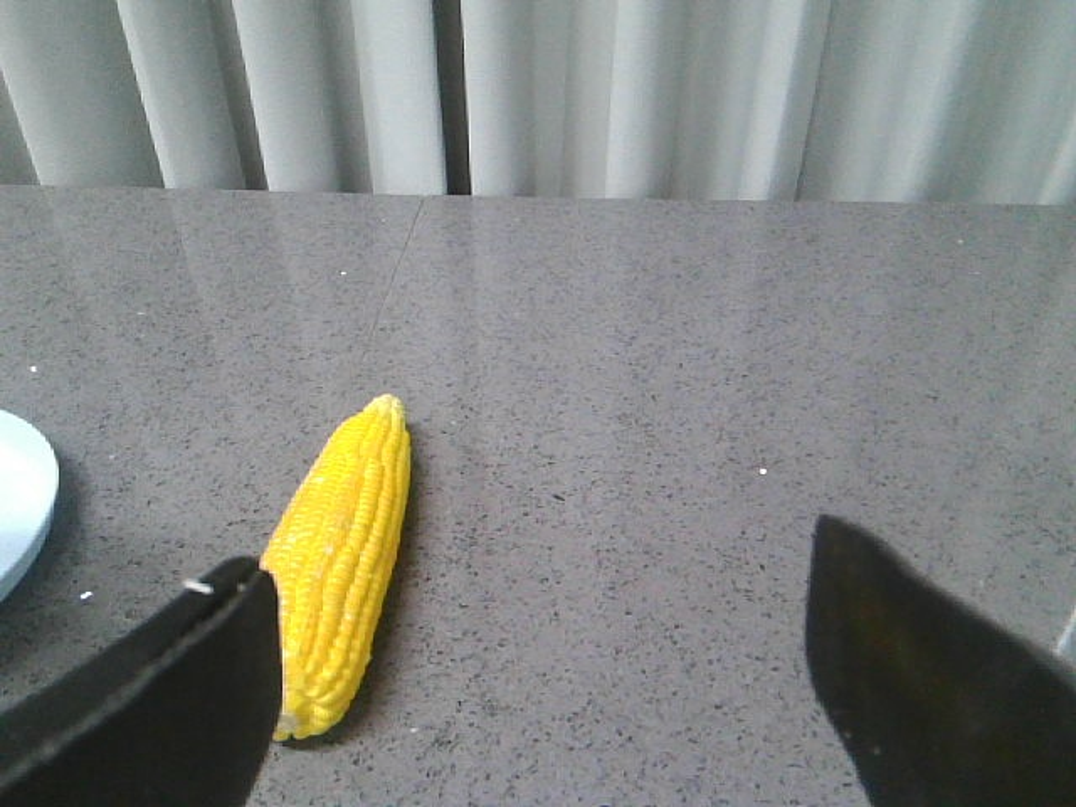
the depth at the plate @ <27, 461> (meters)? 0.405 meters
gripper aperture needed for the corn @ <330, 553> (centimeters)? 4.9 centimeters
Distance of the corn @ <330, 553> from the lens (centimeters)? 31.7 centimeters
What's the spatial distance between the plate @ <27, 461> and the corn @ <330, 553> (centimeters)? 19.1 centimeters
